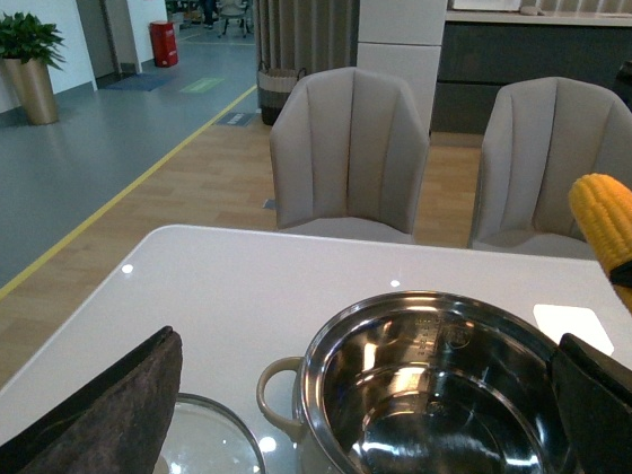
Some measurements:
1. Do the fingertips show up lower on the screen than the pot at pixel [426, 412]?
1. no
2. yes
1.
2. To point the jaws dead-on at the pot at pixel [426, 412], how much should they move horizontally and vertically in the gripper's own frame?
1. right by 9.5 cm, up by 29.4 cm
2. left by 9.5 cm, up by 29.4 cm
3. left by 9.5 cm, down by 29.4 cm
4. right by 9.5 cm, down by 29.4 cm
4.
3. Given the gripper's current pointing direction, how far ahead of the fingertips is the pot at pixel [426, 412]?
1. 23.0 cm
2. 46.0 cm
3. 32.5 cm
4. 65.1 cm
1.
